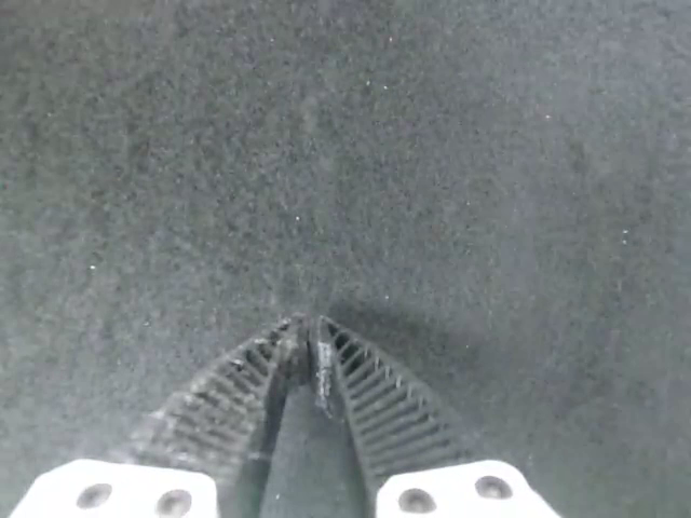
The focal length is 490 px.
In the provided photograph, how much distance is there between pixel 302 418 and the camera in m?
0.137

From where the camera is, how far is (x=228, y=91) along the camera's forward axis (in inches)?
5.44

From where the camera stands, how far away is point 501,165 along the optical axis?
145 mm

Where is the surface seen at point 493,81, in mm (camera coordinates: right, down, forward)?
(46, -50, 145)

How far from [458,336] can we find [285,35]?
10.0 centimetres

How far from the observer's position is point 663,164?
5.91 inches

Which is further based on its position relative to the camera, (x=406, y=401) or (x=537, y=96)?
(x=537, y=96)

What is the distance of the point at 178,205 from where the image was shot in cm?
13.8

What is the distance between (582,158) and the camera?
0.148 meters

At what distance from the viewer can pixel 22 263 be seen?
136 mm

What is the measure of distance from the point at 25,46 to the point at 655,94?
7.23 inches

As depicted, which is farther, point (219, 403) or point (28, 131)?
point (28, 131)

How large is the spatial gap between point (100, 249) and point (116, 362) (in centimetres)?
3.2

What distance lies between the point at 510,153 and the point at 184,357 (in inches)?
4.41

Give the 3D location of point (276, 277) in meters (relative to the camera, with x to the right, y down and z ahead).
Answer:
(-0.018, 0.008, 0.142)

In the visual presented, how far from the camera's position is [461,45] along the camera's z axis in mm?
145

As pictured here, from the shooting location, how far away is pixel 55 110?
13.5 cm

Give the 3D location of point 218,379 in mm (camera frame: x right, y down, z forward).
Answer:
(-25, 27, 102)

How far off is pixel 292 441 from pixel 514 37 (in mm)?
134

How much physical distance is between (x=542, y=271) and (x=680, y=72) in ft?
0.252

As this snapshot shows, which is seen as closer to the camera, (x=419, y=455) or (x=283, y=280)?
(x=419, y=455)
